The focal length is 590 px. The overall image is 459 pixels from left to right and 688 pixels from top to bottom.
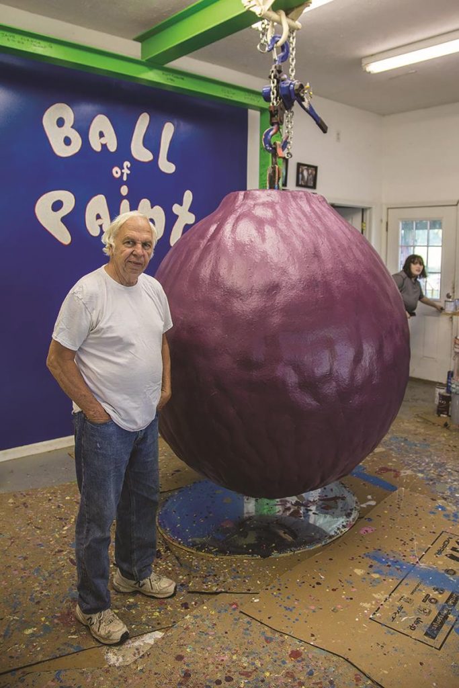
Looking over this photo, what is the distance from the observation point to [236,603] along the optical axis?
1951mm

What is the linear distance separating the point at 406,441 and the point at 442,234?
8.65 ft

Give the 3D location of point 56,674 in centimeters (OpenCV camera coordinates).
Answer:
(-48, 92, 164)

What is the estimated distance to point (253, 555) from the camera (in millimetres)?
2289

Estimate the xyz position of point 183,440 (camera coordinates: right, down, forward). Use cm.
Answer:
(-16, 33, 204)

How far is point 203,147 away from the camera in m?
4.31

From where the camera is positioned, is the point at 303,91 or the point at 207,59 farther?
the point at 207,59

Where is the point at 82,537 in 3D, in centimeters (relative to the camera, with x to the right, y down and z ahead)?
(-45, 60, 181)

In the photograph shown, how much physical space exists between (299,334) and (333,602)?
908mm

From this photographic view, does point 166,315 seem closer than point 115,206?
Yes

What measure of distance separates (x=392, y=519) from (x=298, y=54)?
3198 millimetres

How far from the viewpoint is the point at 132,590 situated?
2.07 meters

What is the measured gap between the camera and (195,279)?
1.94 metres

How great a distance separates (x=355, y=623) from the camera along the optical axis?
71.8 inches

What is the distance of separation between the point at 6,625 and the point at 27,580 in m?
0.27

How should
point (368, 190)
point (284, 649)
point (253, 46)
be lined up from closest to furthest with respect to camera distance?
1. point (284, 649)
2. point (253, 46)
3. point (368, 190)

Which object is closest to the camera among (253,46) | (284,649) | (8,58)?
(284,649)

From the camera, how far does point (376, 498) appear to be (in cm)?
284

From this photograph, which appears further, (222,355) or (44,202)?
(44,202)

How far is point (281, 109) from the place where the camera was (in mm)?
2033

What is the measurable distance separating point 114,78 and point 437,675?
3588 millimetres

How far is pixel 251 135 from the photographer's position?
4.64 m

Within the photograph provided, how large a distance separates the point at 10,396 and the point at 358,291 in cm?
245
